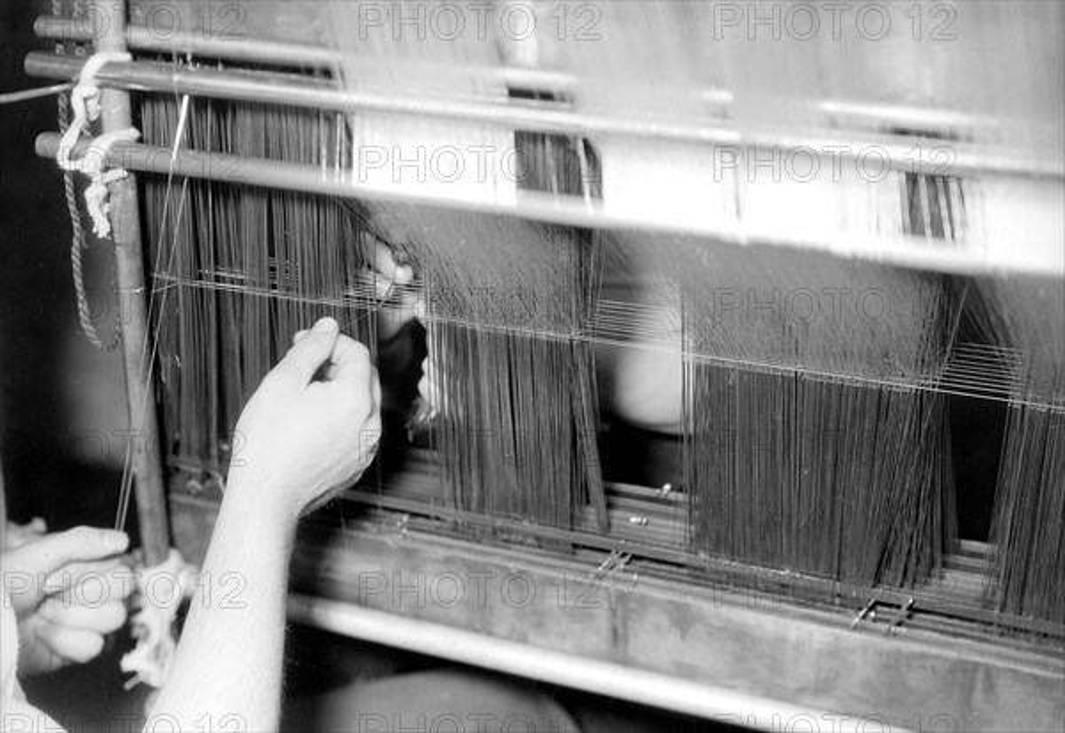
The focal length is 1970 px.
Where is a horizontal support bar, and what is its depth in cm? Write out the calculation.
Location: (489, 73)
Edges: (34, 31), (993, 123)
Size in pixels = √((993 - 34)² + (123 - 31)²) = 963 px
True size ≈ 72.0 cm
Distance = focal length · true size / size in pixels = 1970 · 72.0 / 963 = 147.3 cm
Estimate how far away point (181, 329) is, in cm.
166.9
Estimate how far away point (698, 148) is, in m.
1.387
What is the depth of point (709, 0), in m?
1.384
